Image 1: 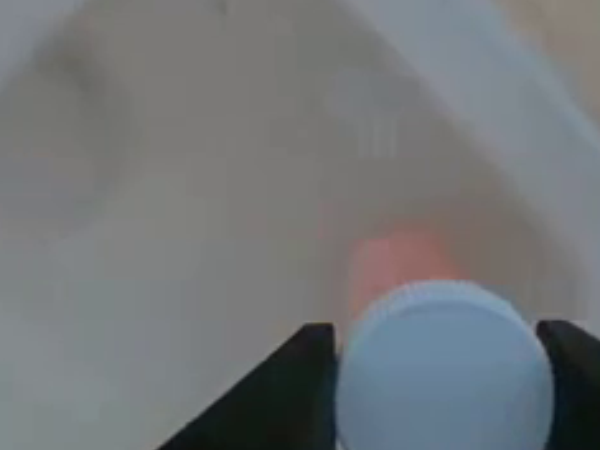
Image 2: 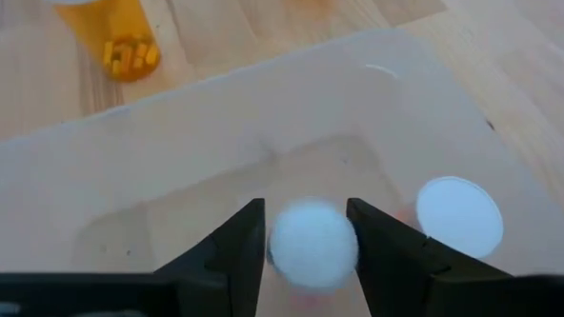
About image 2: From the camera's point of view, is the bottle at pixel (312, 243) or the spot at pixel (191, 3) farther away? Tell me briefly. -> My answer is the spot at pixel (191, 3).
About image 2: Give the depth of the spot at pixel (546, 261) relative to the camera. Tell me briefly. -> The spot at pixel (546, 261) sits about 15.1 cm away.
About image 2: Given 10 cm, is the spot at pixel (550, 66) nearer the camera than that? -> No
